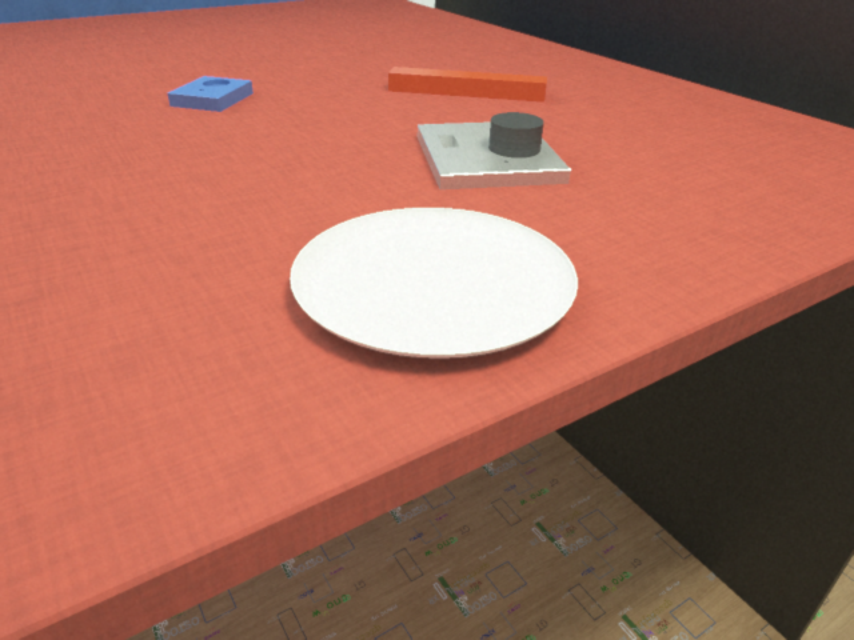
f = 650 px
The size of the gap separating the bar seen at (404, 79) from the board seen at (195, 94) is 0.152 m.
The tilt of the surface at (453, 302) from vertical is 90°.
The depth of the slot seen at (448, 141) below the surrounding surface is 0.008 m.
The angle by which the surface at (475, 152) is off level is 0°.
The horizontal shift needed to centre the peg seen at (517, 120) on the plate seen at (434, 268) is 0.223 m.
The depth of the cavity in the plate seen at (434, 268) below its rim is 0.011 m.
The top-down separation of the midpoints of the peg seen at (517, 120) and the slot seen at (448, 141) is 0.059 m.
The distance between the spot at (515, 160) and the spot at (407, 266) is 0.184 m.
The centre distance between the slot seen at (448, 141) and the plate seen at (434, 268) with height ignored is 0.228 m.
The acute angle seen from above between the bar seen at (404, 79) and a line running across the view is 10°.
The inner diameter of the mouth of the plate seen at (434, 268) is 0.167 m.
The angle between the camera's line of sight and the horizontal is 35°.
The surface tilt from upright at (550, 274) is 66°.
